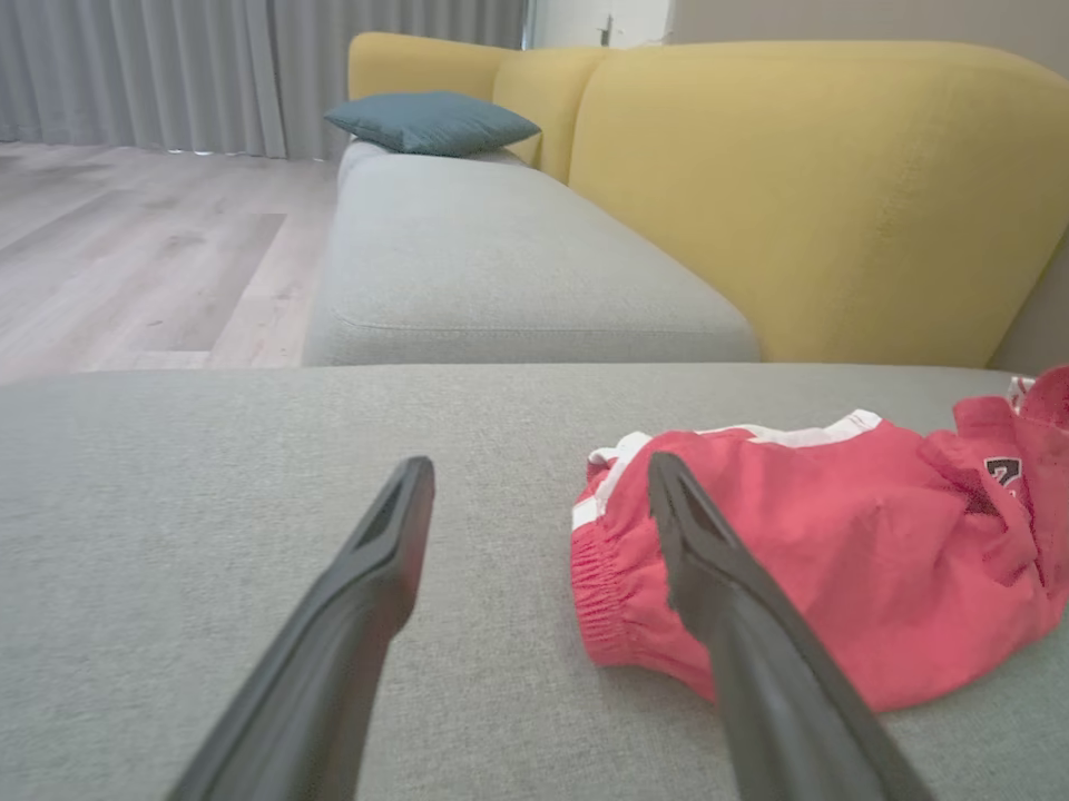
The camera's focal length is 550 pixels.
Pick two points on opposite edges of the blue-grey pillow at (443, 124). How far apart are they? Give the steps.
True span: about 60.4 cm
Endpoints: (333, 124), (533, 124)
Apparent span = 533 - 333 = 200 px
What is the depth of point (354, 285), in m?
0.627
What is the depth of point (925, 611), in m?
0.231
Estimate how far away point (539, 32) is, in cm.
285.2
